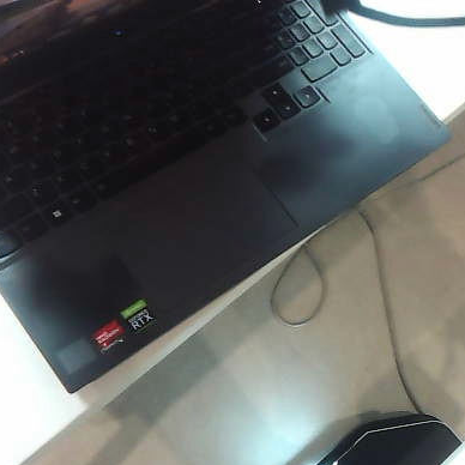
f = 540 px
[INFO] distance from camera to the laptop: 41.0 cm.
[INFO] the touchpad physical width: 11.8 cm.
[INFO] depth reading for the touchpad: 40.4 cm.
